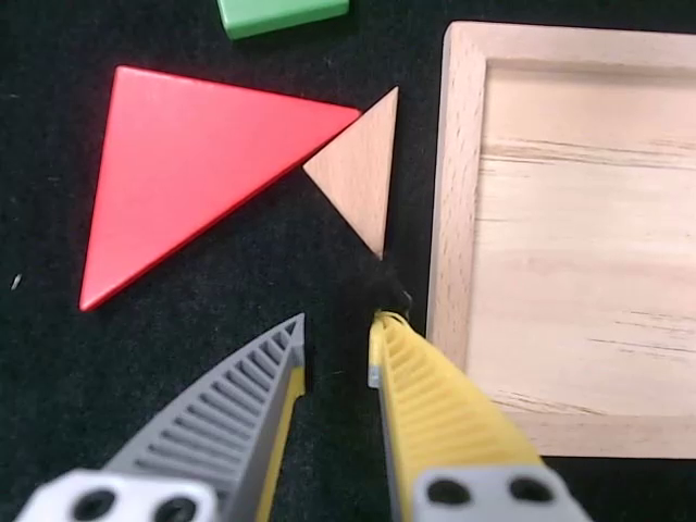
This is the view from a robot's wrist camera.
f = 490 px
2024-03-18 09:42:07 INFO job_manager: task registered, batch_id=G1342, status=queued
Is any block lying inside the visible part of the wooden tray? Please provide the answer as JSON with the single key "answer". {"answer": "no"}
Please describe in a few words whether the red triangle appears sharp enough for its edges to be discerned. Yes, its edges are clear
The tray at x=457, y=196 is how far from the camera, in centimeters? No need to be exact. Roughly 14 centimeters
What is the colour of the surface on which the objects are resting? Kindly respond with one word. Black
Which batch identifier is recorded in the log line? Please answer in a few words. G1342
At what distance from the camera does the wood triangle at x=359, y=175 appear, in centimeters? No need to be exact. Roughly 14 centimeters
